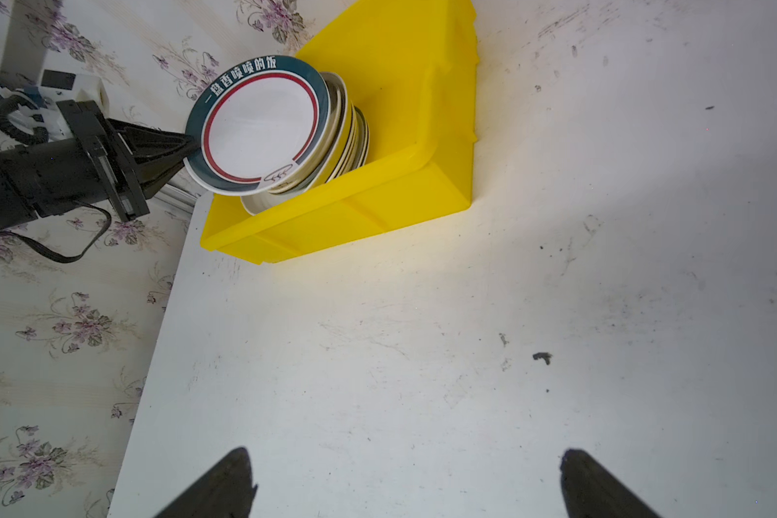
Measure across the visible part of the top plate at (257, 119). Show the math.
Physical size: about 17.6 cm
Opposite edges: (188, 172), (322, 79)
Size in the image = sqrt((322 - 188)^2 + (172 - 79)^2) = 163 px
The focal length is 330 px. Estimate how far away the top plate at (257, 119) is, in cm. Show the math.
Distance from the camera = focal length * physical size / size in the image = 330 * 17.6 / 163 = 35.6 cm
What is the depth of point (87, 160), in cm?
30.4
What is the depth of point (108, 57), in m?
0.585
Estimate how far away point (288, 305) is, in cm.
43.9
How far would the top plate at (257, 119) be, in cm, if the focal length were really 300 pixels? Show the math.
Distance from the camera = focal length * physical size / size in the image = 300 * 17.6 / 163 = 32.4 cm
